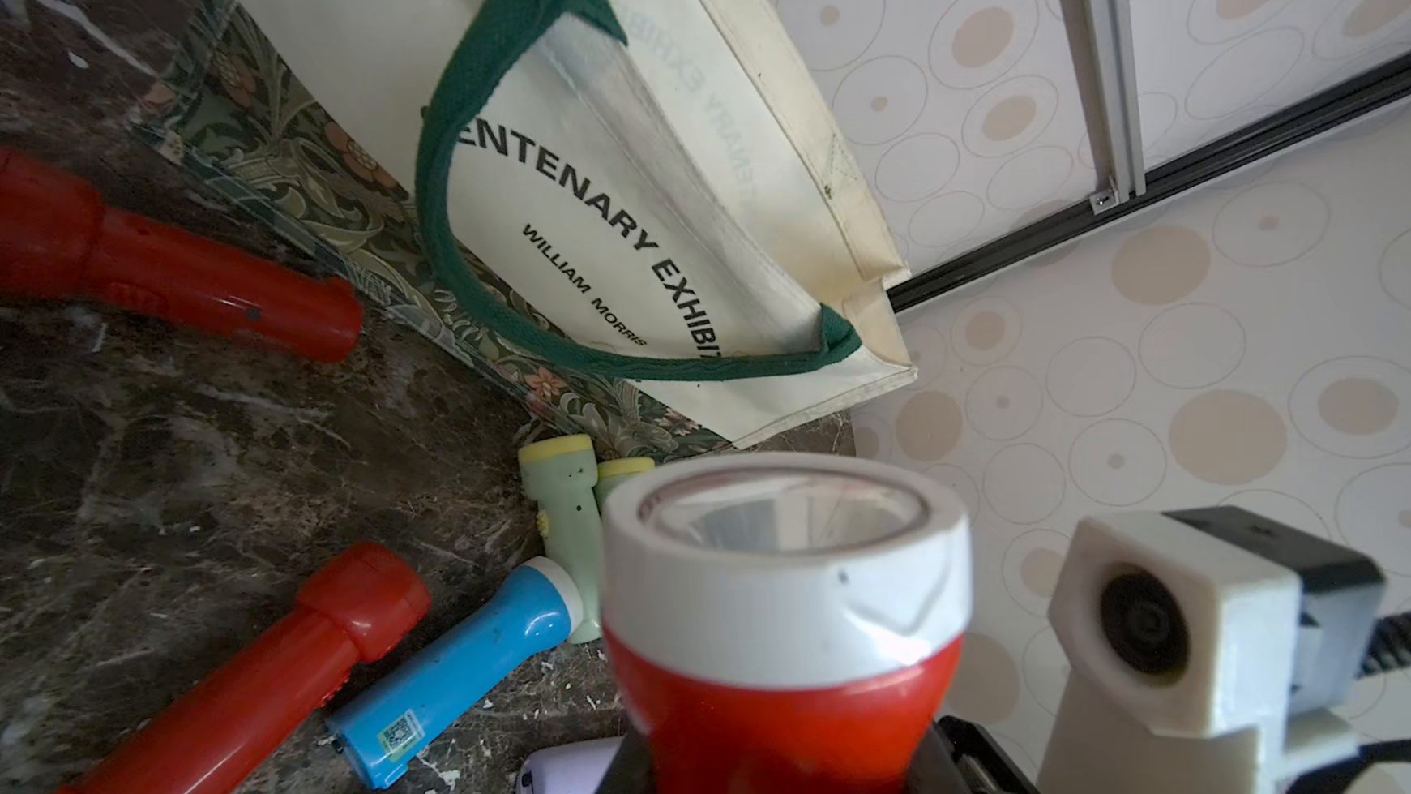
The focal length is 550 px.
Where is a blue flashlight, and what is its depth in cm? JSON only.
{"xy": [408, 707], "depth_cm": 24.7}
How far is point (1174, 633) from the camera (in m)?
0.107
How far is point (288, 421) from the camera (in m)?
0.263
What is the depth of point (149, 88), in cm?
25.1
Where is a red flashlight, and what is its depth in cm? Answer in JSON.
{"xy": [197, 731], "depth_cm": 19.3}
